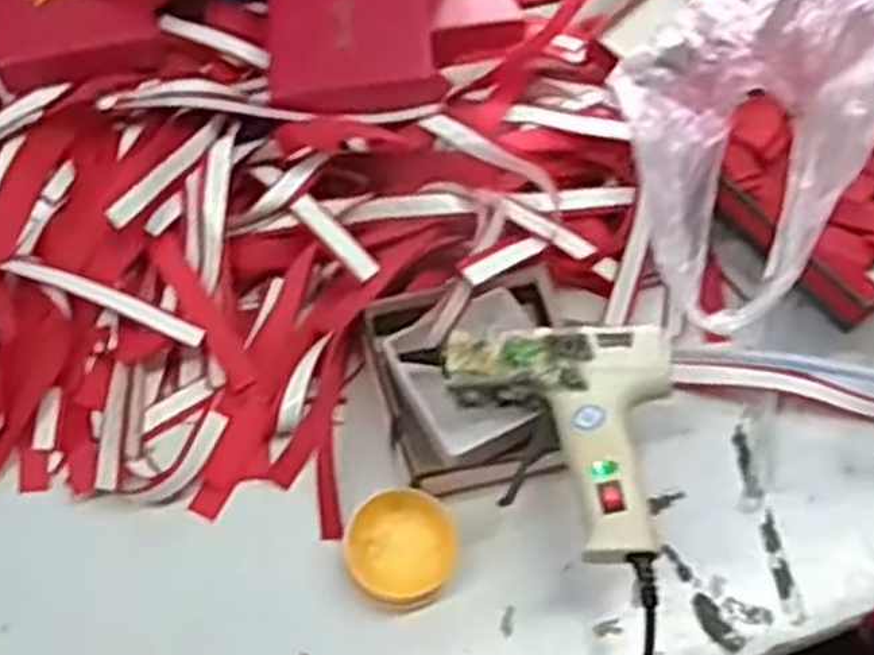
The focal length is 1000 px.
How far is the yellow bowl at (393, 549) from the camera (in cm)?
49.0
